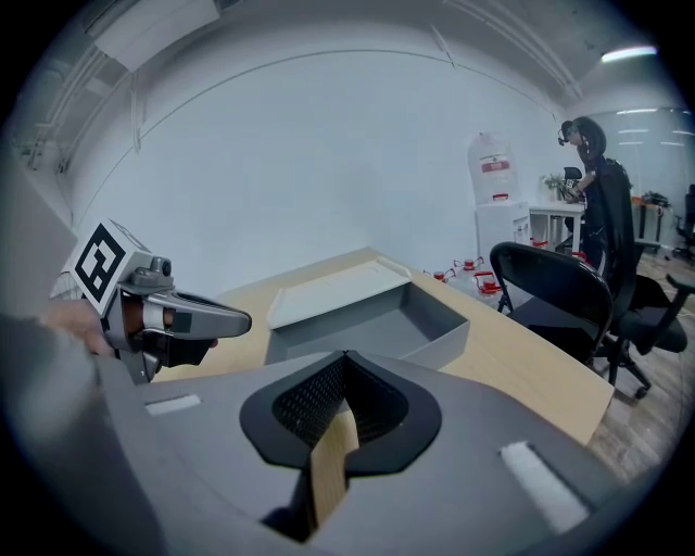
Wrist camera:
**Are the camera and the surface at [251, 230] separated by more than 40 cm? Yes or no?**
yes

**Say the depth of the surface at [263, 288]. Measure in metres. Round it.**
0.71 m

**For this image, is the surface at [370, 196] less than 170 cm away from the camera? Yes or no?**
yes

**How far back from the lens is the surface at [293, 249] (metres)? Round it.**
0.88 m

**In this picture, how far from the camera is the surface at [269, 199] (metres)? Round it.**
0.79 m

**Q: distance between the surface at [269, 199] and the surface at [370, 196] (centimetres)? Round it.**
56 cm

